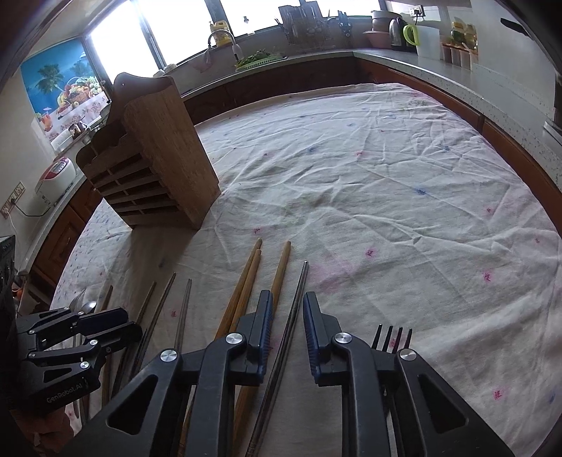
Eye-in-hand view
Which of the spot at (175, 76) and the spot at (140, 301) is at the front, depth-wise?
spot at (140, 301)
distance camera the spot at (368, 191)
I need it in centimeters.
17.6
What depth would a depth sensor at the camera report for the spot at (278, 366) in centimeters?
11.1
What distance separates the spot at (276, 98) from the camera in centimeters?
38.4
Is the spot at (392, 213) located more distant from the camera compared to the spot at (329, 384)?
yes
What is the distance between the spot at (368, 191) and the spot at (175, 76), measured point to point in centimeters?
193.3
